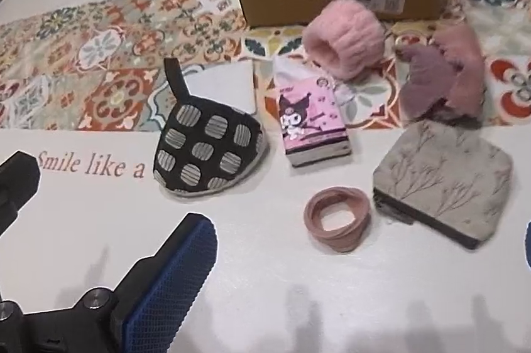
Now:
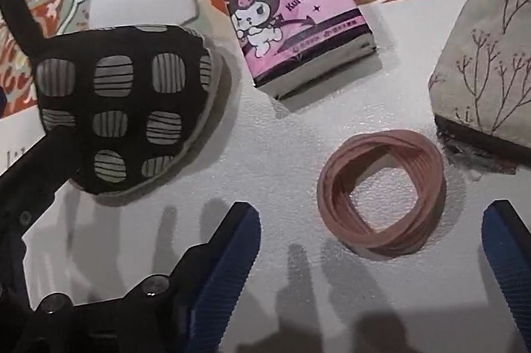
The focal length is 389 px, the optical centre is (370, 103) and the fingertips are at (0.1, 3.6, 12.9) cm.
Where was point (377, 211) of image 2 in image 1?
[330, 222]
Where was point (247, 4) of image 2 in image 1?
[290, 113]
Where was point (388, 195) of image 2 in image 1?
[338, 217]
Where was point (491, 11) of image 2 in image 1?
[412, 140]
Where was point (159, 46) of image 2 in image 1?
[241, 120]
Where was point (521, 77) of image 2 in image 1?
[423, 175]
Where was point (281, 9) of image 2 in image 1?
[307, 120]
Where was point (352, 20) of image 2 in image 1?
[340, 133]
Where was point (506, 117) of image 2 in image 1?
[410, 194]
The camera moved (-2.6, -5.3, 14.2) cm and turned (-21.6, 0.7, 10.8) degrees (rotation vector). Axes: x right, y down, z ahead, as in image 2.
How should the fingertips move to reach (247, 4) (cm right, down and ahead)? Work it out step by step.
Same point in image 1: (290, 113)
Lens distortion: too large to triangulate
Estimated depth ~ 15.7 cm
Right of the camera ~ -5.3 cm
Down from the camera ~ -4.2 cm
Offset = (right, down, depth) - fingertips = (-5.3, -4.2, 15.7) - (0.1, 3.6, 12.9) = (-5.4, -7.8, 2.8) cm
Is that point where the fingertips would close? no
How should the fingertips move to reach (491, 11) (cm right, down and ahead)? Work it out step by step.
Same point in image 1: (412, 140)
Lens distortion: small
Without the rotation = (412, 140) rotated by (21.6, -0.7, -10.8) degrees = (401, -17)
Disparity in x = 401 - 491 = -90 px
Pixels from centre = 401 - 370 = 31 px
Depth = (focal length * move right - pixels from centre * move ahead) / disparity = (389 * (-2.6) - 31 * 14.2) / (-90) = (-1011.4 - 440.2) / (-90) = -1451.6 / (-90) = 16.1 cm
Right of the camera ~ 5.3 cm
Down from the camera ~ -4.0 cm
Offset = (right, down, depth) - fingertips = (5.3, -4.0, 16.1) - (0.1, 3.6, 12.9) = (5.2, -7.6, 3.2) cm
Is that point where the fingertips would close? no
